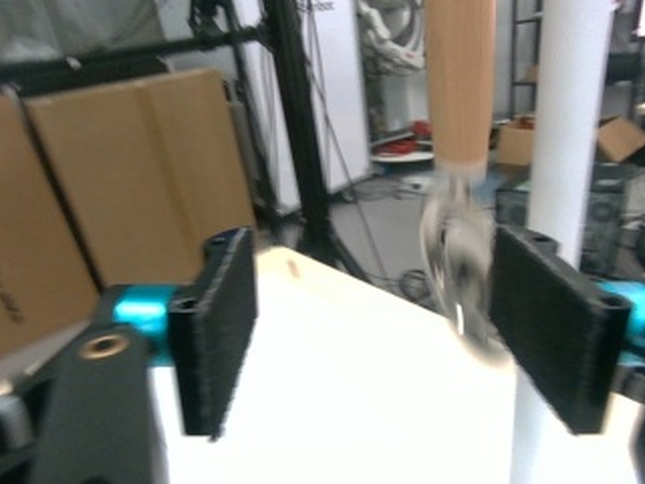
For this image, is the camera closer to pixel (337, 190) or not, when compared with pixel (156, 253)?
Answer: no
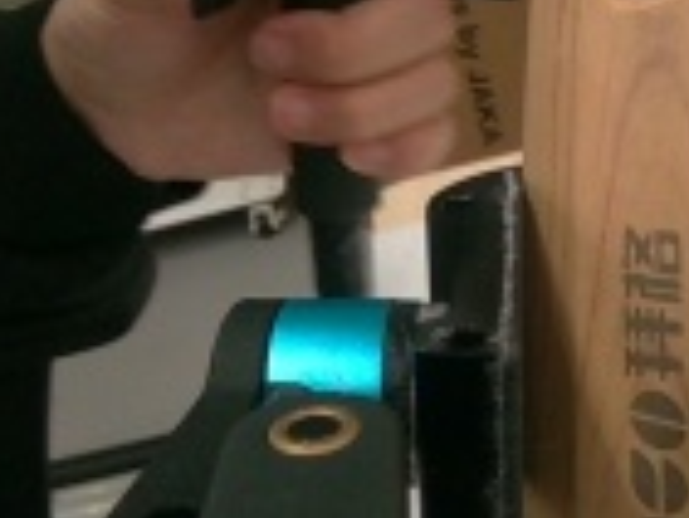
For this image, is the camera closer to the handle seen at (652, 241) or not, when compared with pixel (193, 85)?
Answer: yes
